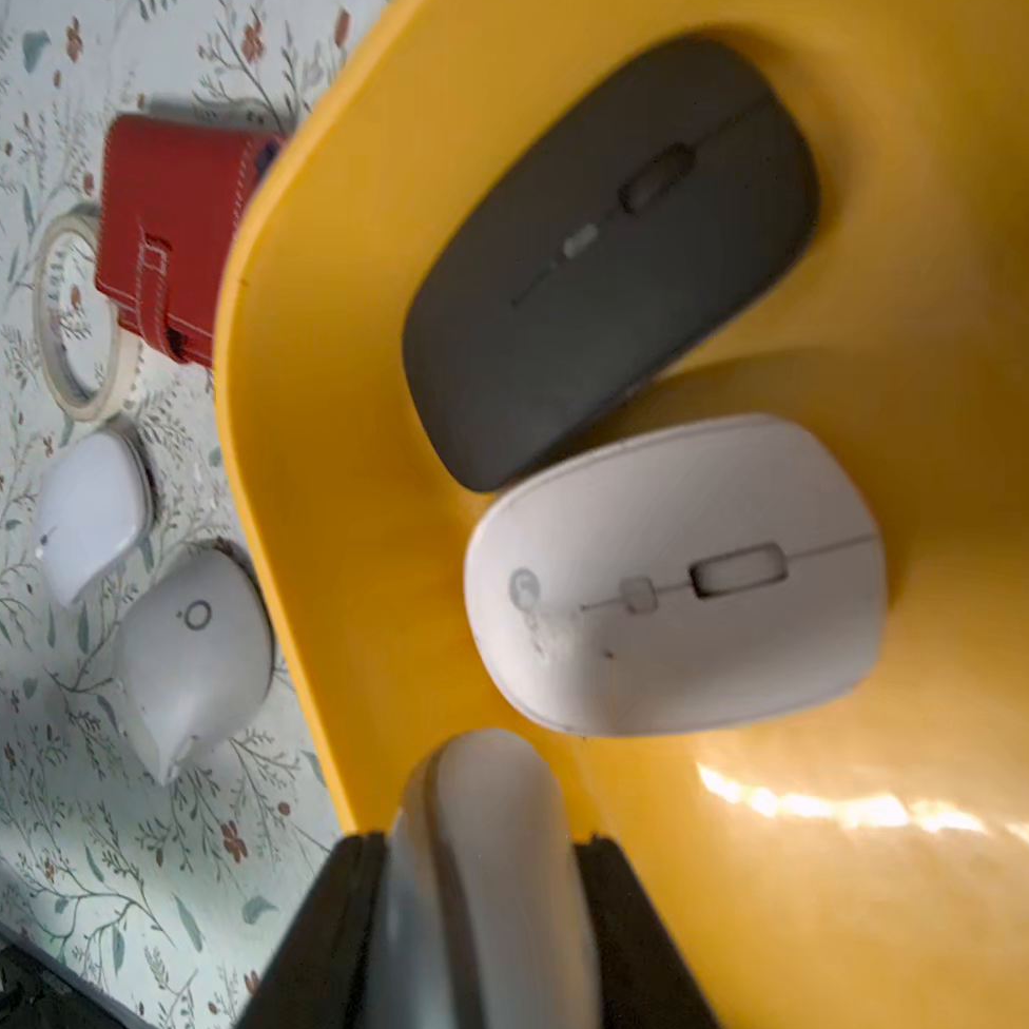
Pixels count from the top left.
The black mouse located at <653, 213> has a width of 0.06 meters.
